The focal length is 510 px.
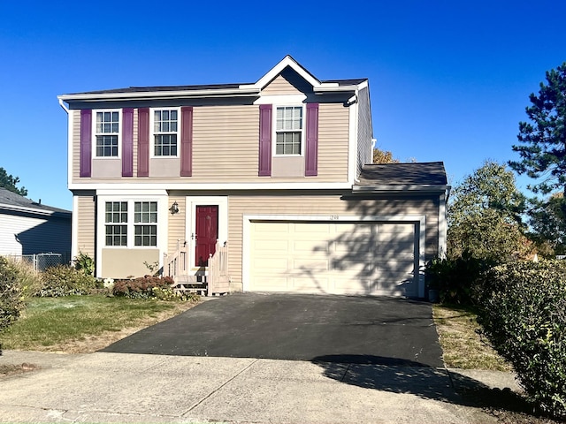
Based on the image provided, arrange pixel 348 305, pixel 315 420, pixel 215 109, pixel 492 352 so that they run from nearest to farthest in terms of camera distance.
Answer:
pixel 315 420, pixel 492 352, pixel 348 305, pixel 215 109

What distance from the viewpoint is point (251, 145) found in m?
15.2

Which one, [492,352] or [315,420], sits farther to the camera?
[492,352]

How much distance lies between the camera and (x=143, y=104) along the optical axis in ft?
51.5

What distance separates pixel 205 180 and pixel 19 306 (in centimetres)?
873

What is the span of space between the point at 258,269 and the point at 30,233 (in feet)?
43.2

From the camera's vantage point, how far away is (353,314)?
11.5 metres

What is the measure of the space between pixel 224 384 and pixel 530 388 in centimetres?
344

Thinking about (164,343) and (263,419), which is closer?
(263,419)

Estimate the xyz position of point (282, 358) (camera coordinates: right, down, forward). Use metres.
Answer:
(-0.01, 2.23, 7.82)

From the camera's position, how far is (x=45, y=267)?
18219mm

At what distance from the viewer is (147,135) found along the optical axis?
15656 millimetres

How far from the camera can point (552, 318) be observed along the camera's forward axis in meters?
4.64

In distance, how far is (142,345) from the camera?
28.7 feet

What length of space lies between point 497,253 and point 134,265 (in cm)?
1222

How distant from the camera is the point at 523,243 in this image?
22.2 meters

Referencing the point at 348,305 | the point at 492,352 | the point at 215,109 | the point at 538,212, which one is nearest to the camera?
the point at 492,352

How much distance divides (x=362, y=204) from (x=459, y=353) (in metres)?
7.12

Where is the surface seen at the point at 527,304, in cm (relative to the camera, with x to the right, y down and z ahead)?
(229, 87, 482)

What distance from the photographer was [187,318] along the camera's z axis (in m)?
11.1

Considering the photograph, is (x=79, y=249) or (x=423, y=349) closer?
(x=423, y=349)

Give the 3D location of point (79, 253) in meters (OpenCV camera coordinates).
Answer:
(-6.37, 1.29, 16.05)

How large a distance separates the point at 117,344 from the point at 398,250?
8350 mm
